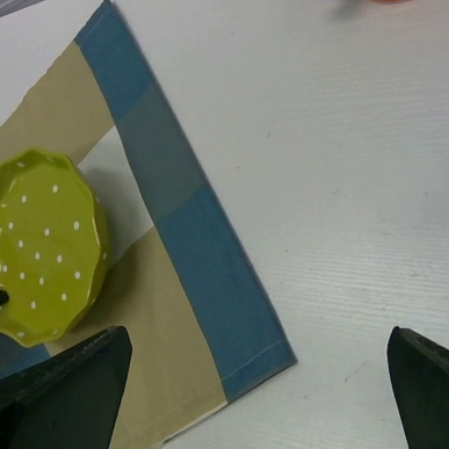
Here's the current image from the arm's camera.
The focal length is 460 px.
Input: Check whether the green plate at pixel (40,234) sits less than 19 cm away from the jaw tips. True or false?
Output: False
